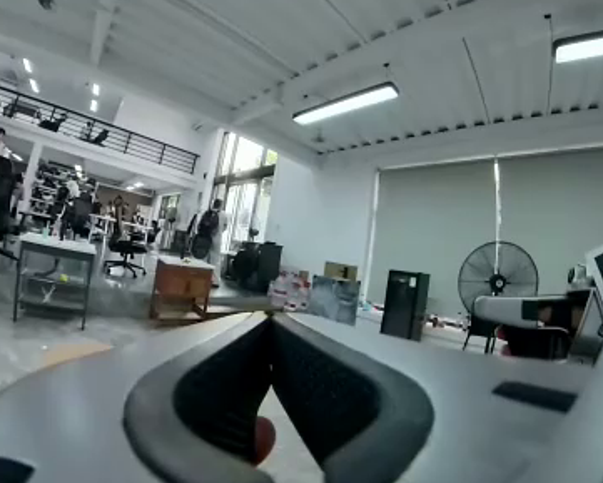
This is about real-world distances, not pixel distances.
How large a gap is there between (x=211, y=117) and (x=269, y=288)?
283.2 cm

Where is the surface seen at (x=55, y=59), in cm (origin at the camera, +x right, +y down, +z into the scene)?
(-263.5, -184.4, 149.4)

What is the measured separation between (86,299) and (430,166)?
4.639 m

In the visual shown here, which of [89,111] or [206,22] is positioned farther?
[89,111]

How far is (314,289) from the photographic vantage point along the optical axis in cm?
376.4

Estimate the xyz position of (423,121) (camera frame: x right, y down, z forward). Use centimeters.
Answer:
(165.6, -151.6, 296.2)

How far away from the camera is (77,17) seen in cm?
123.4

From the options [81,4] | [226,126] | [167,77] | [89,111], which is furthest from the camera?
[89,111]

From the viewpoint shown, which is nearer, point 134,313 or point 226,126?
point 134,313

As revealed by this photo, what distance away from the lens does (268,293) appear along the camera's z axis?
14.521 ft

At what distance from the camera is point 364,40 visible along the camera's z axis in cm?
171.3

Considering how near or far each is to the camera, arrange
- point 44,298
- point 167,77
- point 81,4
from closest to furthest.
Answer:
point 81,4 < point 44,298 < point 167,77

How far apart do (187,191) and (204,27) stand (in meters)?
5.117

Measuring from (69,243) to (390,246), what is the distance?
4092 millimetres

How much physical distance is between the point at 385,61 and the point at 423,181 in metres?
2.184

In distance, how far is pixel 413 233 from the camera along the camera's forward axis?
11.985 ft

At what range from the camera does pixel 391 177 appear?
3.915 metres

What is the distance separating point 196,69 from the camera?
7.369 feet

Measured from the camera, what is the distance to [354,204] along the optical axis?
13.644ft

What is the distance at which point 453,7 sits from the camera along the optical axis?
121.5 cm

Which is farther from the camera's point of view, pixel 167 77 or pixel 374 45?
pixel 167 77

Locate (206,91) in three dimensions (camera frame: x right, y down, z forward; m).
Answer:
(-1.206, -1.907, 2.702)

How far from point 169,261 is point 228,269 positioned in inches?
90.89
